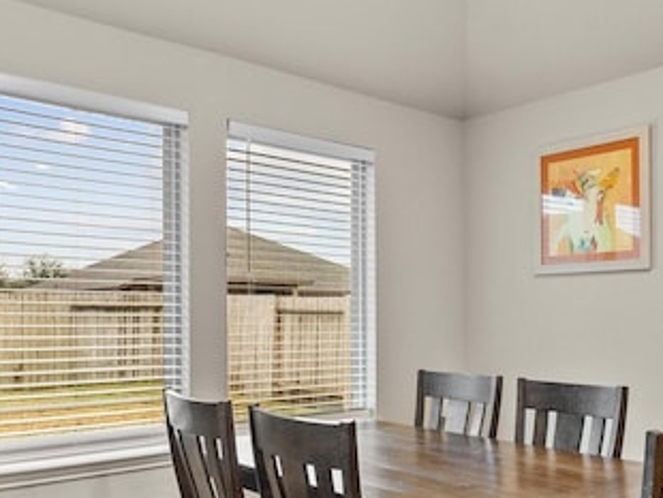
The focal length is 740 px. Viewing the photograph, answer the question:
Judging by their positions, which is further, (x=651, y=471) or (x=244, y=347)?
(x=244, y=347)

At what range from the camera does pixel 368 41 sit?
3.62 meters

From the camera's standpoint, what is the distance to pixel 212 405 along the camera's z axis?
6.87 feet

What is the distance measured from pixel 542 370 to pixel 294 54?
2004 mm

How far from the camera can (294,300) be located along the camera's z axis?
147 inches

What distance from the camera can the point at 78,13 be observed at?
3088 millimetres

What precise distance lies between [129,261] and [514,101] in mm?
2187

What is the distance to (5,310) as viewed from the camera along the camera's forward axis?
2964mm

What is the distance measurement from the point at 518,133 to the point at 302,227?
1.32 meters

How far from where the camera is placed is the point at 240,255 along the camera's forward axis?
11.6ft

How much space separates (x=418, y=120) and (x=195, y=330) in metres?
1.78

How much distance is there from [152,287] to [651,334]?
2277mm

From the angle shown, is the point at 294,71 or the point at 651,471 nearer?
the point at 651,471

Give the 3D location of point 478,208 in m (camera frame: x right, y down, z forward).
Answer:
(0.86, -0.23, 4.29)

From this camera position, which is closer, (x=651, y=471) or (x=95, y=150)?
(x=651, y=471)

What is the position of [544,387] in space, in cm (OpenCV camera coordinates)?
(78, 51, 261)

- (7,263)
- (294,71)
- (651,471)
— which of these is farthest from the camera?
(294,71)

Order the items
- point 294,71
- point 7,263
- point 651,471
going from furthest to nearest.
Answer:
point 294,71, point 7,263, point 651,471

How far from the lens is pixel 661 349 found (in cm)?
329

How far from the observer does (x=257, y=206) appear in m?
3.62

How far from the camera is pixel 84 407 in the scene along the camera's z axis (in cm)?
312

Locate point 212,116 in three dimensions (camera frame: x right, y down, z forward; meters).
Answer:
(-0.50, -0.57, 3.43)

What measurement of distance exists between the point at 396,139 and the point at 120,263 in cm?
165
